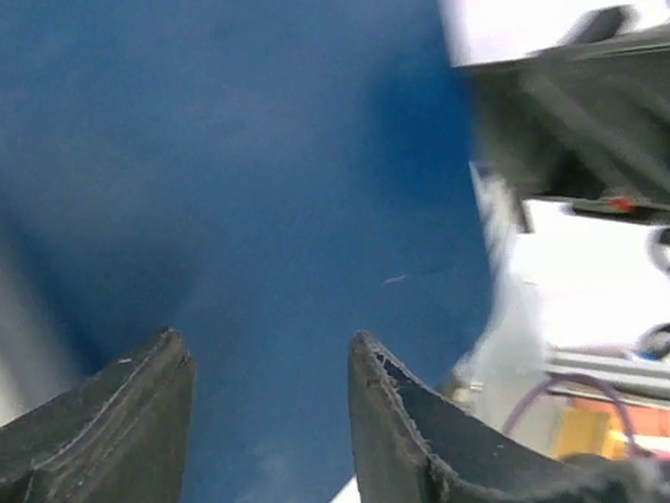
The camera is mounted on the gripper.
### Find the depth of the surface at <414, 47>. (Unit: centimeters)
About 24.2 cm from the camera.

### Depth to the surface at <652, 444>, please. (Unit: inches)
I'd estimate 32.0 in.

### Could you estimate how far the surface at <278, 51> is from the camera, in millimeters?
It's roughly 191 mm from the lens.

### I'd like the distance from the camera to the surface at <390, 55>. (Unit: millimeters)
It's about 232 mm away.

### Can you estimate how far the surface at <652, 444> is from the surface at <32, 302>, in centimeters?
Close to 84.4 cm.

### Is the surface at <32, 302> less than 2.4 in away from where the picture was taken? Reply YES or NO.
NO

